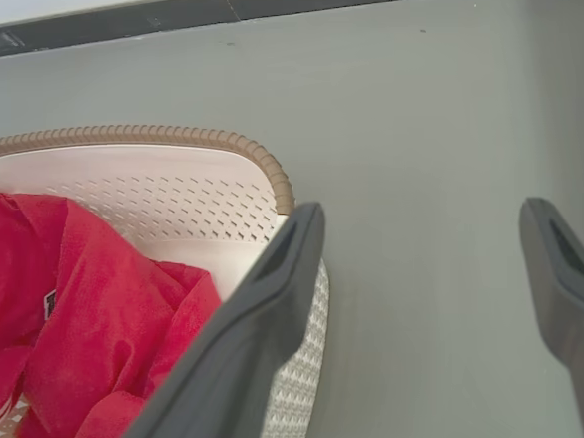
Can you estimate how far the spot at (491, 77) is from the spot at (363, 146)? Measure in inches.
5.4 inches
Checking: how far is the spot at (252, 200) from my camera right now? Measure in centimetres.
35.7 centimetres
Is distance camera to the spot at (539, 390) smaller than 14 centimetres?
No
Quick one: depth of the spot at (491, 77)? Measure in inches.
17.1 inches
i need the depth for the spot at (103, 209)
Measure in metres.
0.434 metres
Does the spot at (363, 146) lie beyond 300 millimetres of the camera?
Yes
